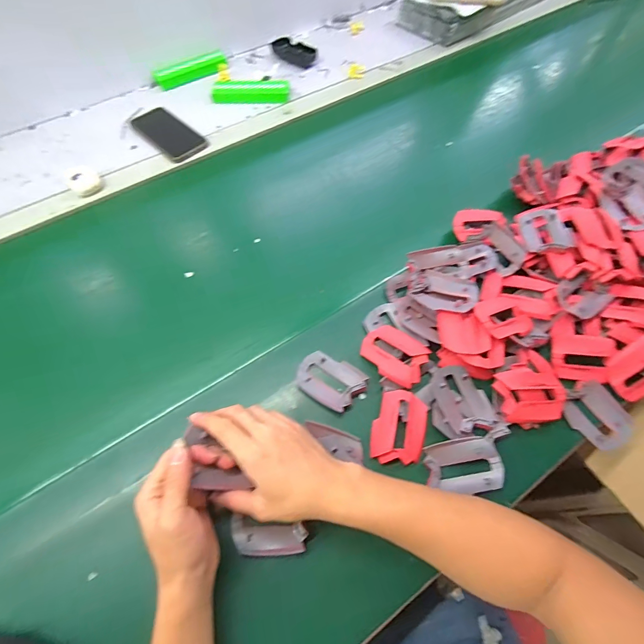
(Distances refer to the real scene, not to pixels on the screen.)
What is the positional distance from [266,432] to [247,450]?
24 millimetres

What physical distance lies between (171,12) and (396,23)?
56.7 cm

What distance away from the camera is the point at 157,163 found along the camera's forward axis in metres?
0.638

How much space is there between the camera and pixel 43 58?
814 mm

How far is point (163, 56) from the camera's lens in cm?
95.2

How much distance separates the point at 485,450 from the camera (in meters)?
0.392

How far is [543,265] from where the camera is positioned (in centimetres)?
48.5

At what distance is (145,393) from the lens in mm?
1181

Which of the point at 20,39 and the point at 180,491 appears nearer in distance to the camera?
the point at 180,491

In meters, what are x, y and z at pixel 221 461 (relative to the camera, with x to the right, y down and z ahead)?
(-0.095, 0.131, 0.338)

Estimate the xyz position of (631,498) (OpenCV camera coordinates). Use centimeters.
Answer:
(39.9, 22.8, 46.1)

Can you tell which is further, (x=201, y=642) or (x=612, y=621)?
(x=201, y=642)

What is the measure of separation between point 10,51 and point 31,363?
28.33 inches

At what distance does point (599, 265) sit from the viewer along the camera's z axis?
0.458 m

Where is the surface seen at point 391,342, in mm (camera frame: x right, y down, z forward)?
(86, 26, 444)

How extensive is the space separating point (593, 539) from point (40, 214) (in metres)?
1.321

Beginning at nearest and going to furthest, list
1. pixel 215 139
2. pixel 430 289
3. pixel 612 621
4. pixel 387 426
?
1. pixel 612 621
2. pixel 387 426
3. pixel 430 289
4. pixel 215 139

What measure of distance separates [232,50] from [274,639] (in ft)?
4.153

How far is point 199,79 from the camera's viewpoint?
750 millimetres

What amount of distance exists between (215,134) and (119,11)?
532 mm

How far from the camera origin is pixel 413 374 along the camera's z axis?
1.381ft

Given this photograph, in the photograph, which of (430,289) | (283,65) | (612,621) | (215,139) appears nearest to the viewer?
(612,621)
